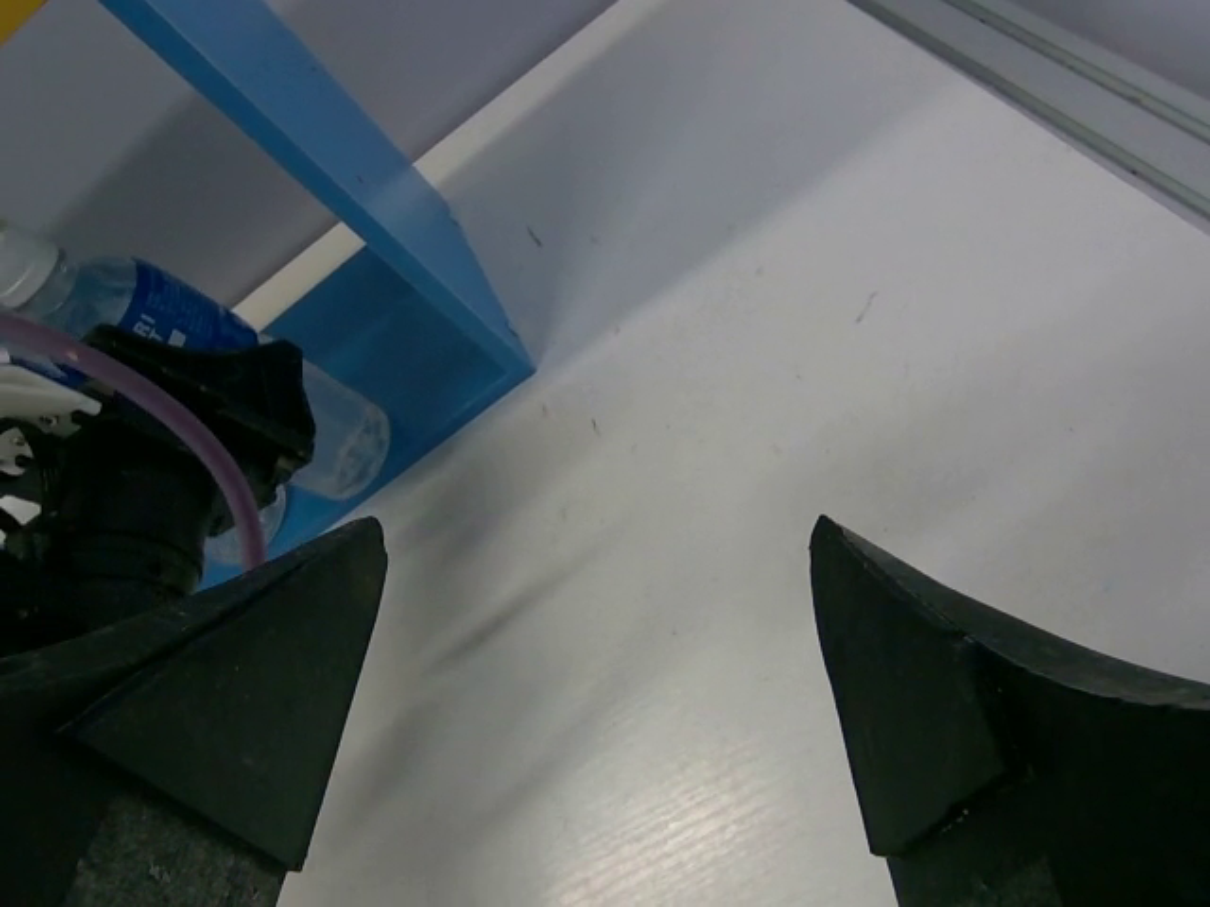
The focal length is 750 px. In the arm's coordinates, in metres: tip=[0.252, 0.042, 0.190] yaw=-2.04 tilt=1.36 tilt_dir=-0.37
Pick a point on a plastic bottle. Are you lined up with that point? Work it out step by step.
Plastic bottle: at (57, 291)
Spot straight below the gripper: (816, 682)
Gap right in the picture ≈ -0.248 m
Gap up in the picture ≈ 0.144 m
Picture right, in the arm's axes = (cos(yaw), sin(yaw)) = (cos(-2.04), sin(-2.04)) = (-0.452, -0.892)
Picture up, in the arm's axes = (-sin(yaw), cos(yaw)) = (0.892, -0.452)
Move = gap right · picture right + gap up · picture up = -0.248 · (-0.452, -0.892) + 0.144 · (0.892, -0.452) = (0.241, 0.156) m
Target = tip + move = (0.252, 0.042) + (0.241, 0.156) = (0.493, 0.198) m
Length of the move = √(0.241² + 0.156²) = 0.287 m
Lined up (within 0.02 m)? 0.287 ≥ 0.02, so no
